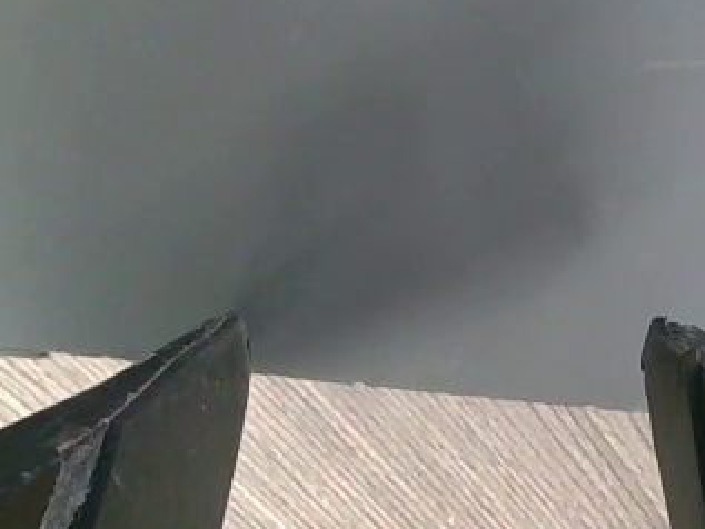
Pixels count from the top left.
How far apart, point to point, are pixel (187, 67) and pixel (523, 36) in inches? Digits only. 2
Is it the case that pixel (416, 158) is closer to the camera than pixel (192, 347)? No
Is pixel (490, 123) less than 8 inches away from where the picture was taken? Yes
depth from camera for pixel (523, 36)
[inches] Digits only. 6
